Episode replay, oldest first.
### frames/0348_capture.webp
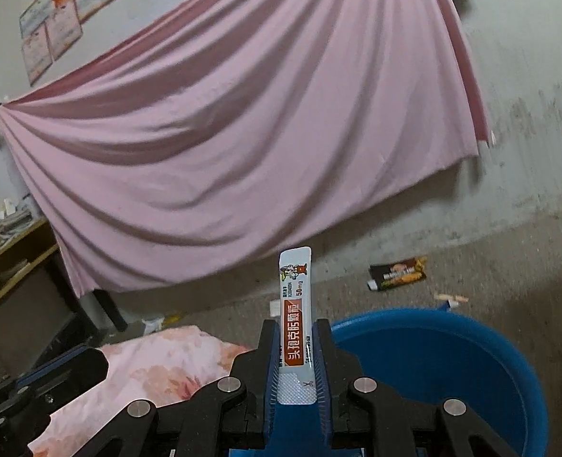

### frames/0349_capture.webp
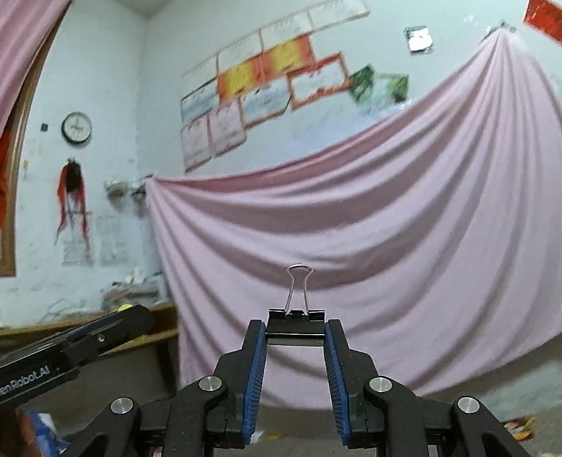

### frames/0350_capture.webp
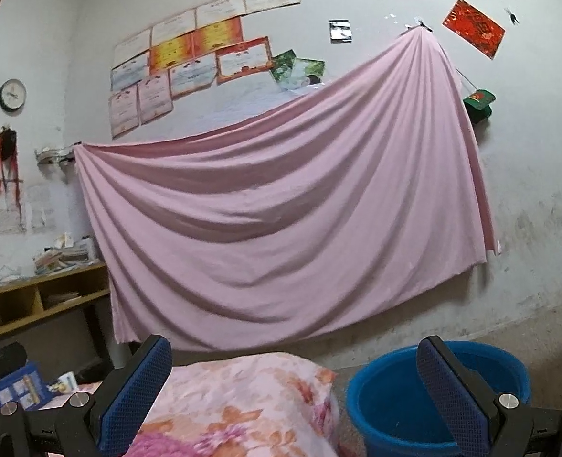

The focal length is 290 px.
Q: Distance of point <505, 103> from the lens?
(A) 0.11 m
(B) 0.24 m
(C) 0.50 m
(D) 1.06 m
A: D
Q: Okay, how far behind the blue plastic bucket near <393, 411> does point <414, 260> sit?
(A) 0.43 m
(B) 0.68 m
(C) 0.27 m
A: B
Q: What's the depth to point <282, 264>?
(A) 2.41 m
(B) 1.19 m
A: B
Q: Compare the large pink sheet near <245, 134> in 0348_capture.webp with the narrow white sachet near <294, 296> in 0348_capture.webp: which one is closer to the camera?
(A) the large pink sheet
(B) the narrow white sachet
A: B
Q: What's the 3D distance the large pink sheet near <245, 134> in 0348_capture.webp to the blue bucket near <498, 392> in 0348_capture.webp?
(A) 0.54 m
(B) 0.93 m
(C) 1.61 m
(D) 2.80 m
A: B
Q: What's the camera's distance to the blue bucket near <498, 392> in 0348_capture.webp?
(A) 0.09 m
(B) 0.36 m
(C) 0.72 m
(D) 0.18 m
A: D
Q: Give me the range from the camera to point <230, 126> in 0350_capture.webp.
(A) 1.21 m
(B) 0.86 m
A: A
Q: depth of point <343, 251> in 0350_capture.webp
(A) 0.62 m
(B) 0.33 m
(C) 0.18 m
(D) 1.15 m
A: D
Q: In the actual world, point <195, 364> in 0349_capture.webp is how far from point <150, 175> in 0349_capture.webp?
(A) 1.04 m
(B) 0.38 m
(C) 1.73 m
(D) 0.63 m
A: A
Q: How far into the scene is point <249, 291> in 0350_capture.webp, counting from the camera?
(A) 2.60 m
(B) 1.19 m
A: B
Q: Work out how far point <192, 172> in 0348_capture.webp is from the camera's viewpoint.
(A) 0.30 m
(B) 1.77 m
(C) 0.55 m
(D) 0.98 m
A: D
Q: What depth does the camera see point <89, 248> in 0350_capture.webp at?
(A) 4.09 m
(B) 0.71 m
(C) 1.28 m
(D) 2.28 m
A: C
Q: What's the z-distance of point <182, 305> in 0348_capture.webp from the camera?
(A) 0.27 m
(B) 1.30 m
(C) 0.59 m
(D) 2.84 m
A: B
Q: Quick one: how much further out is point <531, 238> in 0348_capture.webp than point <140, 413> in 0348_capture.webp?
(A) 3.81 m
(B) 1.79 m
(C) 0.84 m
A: C
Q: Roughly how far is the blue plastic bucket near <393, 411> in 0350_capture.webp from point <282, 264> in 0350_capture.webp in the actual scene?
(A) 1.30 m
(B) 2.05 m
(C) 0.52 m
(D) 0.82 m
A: D
